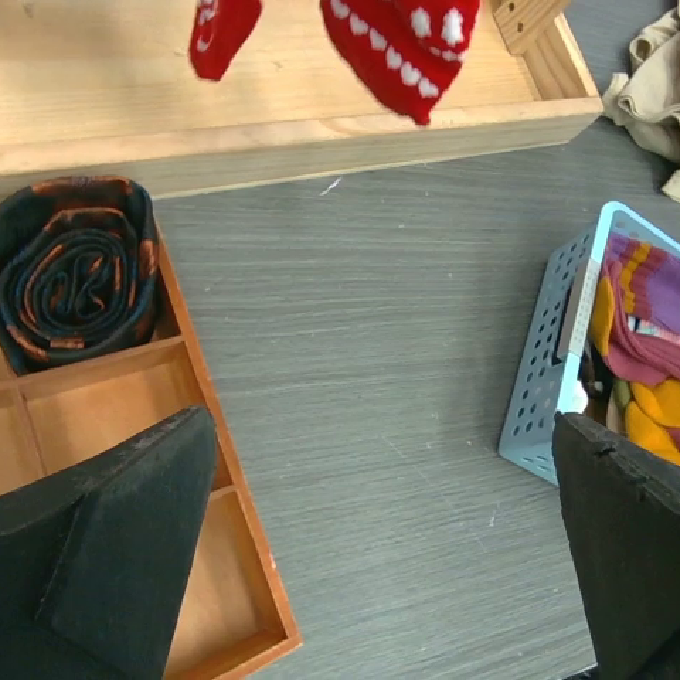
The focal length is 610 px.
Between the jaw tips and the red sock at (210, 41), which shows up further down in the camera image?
the jaw tips
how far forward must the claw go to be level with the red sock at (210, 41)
213 millimeters
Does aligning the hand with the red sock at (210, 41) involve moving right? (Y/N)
N
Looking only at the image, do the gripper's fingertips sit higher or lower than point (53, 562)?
higher
